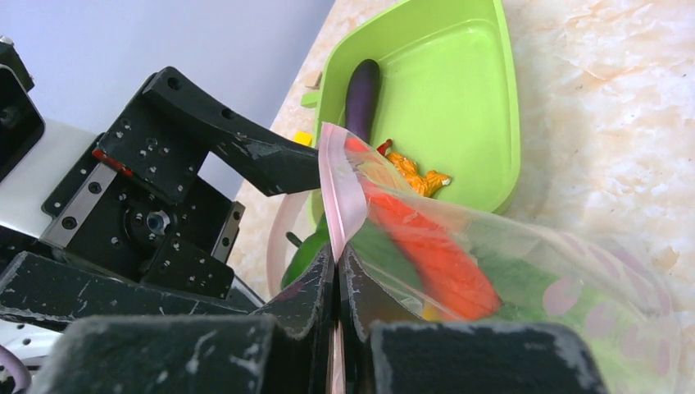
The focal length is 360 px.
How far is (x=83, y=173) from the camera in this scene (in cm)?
17.0

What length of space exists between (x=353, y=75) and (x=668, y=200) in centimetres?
44.2

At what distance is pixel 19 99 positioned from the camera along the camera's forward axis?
0.149m

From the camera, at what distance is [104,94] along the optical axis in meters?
0.597

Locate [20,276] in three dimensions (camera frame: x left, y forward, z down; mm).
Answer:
(120, 128, 28)

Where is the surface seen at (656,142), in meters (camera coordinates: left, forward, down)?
(-0.300, 0.341, -0.055)

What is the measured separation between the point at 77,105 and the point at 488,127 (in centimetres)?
64.0

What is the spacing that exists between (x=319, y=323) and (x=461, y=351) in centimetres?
4.4

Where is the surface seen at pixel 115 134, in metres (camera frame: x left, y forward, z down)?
(0.116, 0.175, -0.033)

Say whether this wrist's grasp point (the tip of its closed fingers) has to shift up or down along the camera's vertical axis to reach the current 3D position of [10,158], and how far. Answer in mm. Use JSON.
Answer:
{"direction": "up", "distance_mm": 38}

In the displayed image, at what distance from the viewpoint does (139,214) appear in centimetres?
19.1

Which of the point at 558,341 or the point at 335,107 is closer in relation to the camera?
the point at 558,341

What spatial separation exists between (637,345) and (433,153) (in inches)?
11.74

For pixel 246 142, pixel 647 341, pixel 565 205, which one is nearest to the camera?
pixel 246 142

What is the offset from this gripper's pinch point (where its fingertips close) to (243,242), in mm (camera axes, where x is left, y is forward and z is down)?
(200, 541, 63)

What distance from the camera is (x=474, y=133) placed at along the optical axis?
18.15 inches

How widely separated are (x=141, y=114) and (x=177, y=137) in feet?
0.070

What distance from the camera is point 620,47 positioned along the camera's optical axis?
0.389m

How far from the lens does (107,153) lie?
170 mm

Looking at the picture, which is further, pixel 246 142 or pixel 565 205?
pixel 565 205

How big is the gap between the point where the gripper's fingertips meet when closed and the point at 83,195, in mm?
123

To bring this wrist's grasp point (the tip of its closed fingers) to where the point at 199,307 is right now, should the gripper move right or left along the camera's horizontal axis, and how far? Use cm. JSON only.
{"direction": "left", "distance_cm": 5.9}

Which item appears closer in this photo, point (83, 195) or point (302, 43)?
point (83, 195)

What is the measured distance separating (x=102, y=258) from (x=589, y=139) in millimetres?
443

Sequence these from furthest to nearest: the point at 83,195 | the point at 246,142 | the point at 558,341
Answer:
the point at 246,142 > the point at 83,195 > the point at 558,341

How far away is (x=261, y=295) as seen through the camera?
60.8cm

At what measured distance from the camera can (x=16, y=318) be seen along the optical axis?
0.421 ft
